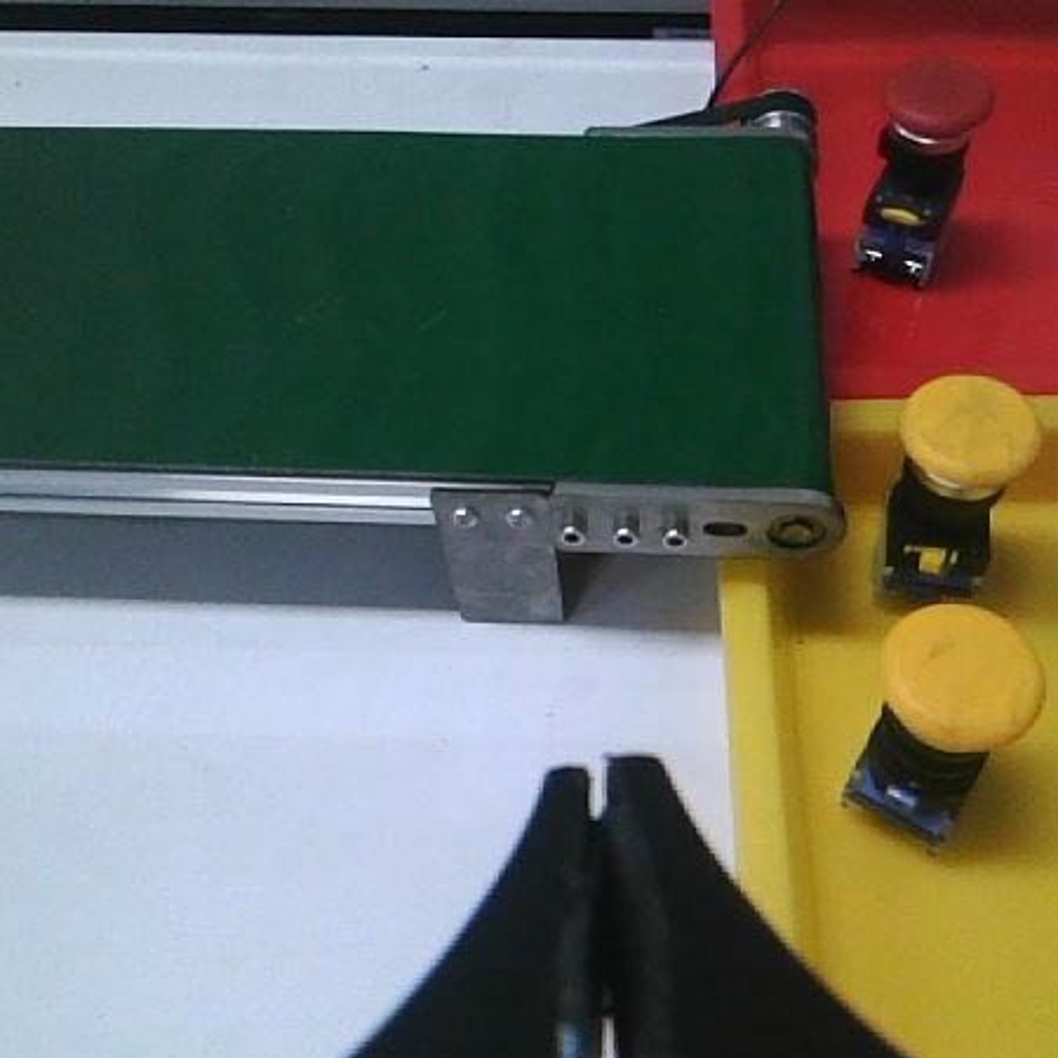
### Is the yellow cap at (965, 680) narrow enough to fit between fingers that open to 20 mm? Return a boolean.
False

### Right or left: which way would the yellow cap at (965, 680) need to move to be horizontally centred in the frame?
left

